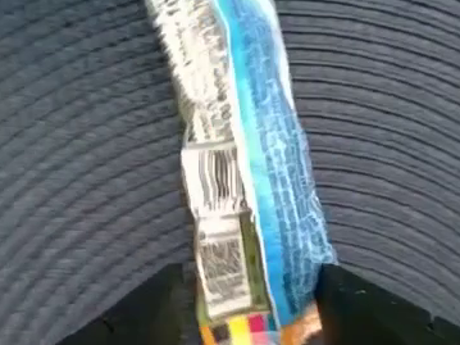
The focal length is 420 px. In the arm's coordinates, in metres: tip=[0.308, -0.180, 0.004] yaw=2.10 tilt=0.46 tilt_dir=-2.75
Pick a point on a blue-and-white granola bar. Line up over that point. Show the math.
Blue-and-white granola bar: at (241, 168)
Spot straight below the gripper: (252, 278)
Offset right in the image ≈ -0.004 m
Offset up in the image ≈ 0.027 m
Image right, in the arm's axes = (cos(yaw), sin(yaw)) = (cos(2.10), sin(2.10)) = (-0.505, 0.863)
Image up, in the arm's axes = (-sin(yaw), cos(yaw)) = (-0.863, -0.505)
Move = offset right · image right + offset up · image up = -0.004 · (-0.505, 0.863) + 0.027 · (-0.863, -0.505) = (-0.021, -0.017) m
Target = tip + move = (0.308, -0.180) + (-0.021, -0.017) = (0.287, -0.197) m
Distance to move = √((-0.021)² + (-0.017)²) = 0.027 m
Lined up before moving (within 0.02 m)? 0.027 ≥ 0.02, so no
